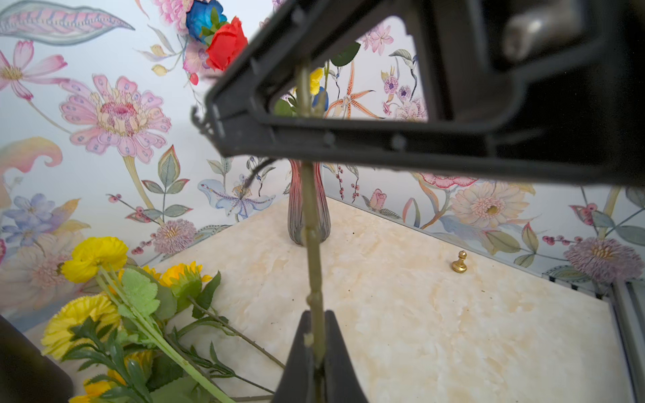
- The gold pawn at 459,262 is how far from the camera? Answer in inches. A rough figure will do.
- From the lens, the gold pawn at 459,262 is about 17 inches away.
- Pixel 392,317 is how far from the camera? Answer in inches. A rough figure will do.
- From the lens, pixel 392,317 is about 14 inches away.
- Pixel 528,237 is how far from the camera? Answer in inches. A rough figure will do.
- From the lens, pixel 528,237 is about 19 inches away.
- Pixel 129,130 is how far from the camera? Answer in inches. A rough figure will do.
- From the lens, pixel 129,130 is about 17 inches away.
